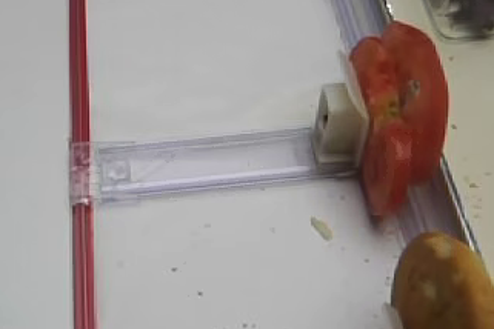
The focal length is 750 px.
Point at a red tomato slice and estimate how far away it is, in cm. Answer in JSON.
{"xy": [423, 94], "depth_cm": 34.7}
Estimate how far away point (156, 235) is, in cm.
38.6
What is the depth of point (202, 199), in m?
0.397
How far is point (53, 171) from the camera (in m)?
0.411
